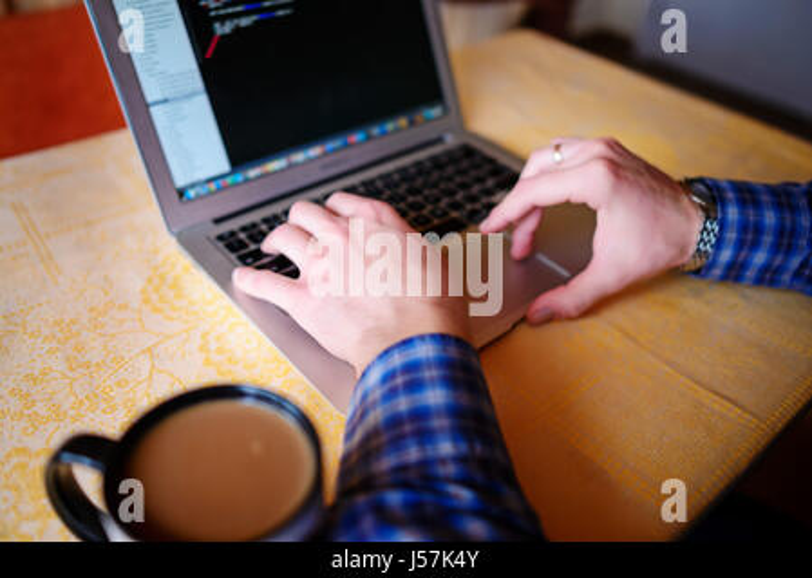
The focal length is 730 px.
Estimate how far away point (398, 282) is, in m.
0.45
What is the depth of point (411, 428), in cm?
38.8
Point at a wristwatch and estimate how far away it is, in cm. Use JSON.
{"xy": [706, 226], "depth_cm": 53.6}
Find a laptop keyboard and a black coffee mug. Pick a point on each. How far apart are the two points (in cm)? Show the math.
Laptop keyboard: pixel (407, 192), depth ≈ 60.2 cm
Black coffee mug: pixel (125, 447), depth ≈ 32.4 cm
Offset in the image plane ≈ 19.6 cm
Depth offset = 60.2 - 32.4 = 27.8 cm
Distance = √(offset in the image plane² + depth offset²) = √(19.6² + 27.8²) = 34.0 cm
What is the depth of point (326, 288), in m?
0.47
